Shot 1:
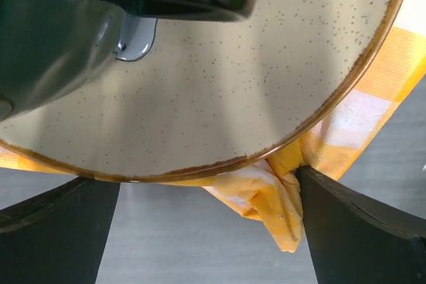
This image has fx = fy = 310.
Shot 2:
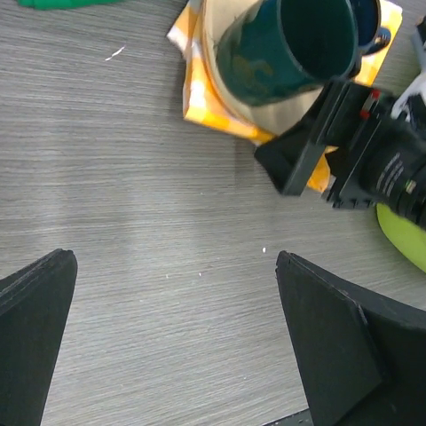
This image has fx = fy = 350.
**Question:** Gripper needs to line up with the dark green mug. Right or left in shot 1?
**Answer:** Left

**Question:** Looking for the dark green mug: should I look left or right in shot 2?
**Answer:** Right

